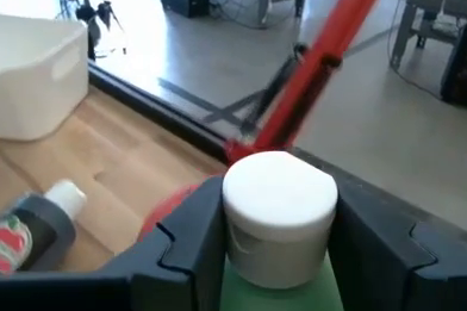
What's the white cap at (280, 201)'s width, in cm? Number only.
2.3

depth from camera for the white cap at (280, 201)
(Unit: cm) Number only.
8.6

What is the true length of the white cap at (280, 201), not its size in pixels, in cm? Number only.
3.3

